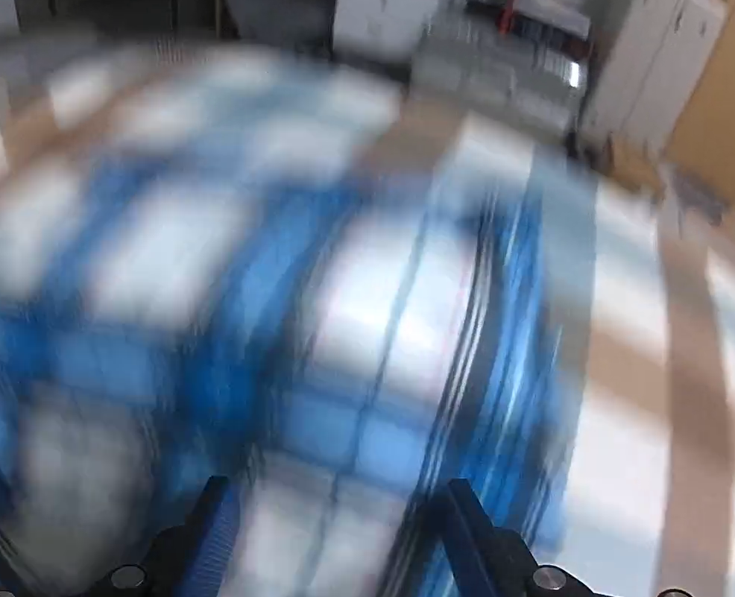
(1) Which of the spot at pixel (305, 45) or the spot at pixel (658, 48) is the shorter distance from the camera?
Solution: the spot at pixel (658, 48)
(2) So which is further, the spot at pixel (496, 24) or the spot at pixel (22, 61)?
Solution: the spot at pixel (22, 61)
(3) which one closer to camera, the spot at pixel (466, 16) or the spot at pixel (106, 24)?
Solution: the spot at pixel (466, 16)
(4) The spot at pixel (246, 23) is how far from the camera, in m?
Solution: 1.59 meters
